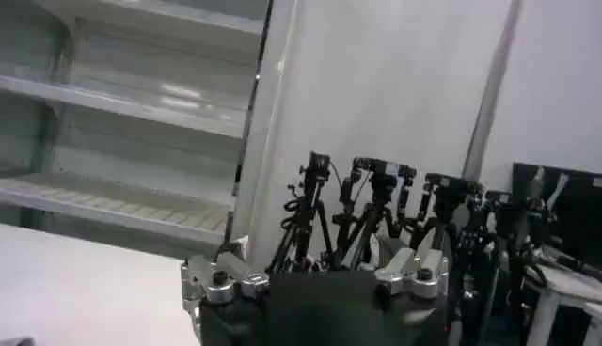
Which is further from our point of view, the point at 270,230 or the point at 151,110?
the point at 270,230

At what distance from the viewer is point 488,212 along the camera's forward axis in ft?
4.001

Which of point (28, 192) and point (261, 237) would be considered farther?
point (261, 237)

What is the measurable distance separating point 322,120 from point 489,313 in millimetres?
1066

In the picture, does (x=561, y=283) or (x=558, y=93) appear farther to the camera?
(x=558, y=93)

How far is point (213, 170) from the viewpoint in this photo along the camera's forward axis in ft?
4.549

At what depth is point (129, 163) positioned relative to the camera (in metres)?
1.380

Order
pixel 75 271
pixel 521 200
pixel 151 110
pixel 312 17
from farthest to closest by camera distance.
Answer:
1. pixel 312 17
2. pixel 521 200
3. pixel 151 110
4. pixel 75 271

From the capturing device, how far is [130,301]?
18.94 inches

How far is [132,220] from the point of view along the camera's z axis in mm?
1031

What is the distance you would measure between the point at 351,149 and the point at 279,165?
1.208ft

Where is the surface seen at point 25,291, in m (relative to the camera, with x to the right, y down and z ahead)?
(-0.411, 0.166, 0.454)

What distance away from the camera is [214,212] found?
126.4 cm

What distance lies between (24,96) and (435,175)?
167.3cm

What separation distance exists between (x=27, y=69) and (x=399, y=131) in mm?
1619

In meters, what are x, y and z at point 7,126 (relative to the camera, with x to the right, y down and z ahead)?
(-1.130, -0.199, 1.174)

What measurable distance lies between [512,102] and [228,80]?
1.430m

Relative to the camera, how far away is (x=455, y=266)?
3.949ft

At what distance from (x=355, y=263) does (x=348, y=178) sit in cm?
32.6

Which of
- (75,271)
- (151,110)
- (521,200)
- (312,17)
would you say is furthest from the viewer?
(312,17)

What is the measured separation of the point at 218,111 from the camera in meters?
1.392

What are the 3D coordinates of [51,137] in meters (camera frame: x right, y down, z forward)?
(-1.117, -0.181, 1.355)

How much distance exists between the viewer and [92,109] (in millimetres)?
1357
